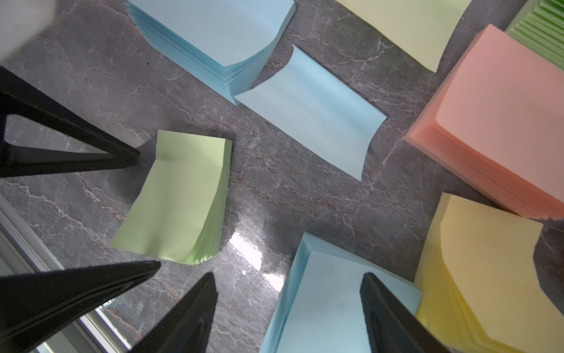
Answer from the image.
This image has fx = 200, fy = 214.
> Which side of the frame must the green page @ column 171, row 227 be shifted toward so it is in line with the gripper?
right
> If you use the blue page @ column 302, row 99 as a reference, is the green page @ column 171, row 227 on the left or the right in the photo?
left
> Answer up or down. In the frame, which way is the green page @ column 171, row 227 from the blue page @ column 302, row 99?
down
